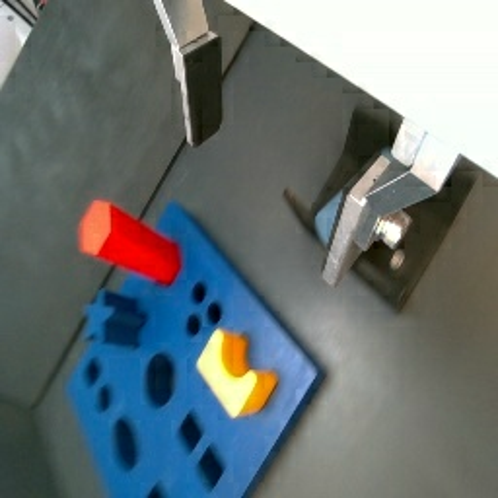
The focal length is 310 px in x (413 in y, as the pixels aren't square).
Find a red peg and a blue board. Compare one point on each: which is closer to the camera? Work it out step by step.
Red peg: at (109, 234), depth ~ 26.2 cm
Blue board: at (152, 426), depth ~ 32.1 cm
Compare the depths: 26.2 < 32.1
Closer: red peg
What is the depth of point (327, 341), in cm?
31.2
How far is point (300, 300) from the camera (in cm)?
33.2
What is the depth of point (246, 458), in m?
0.273
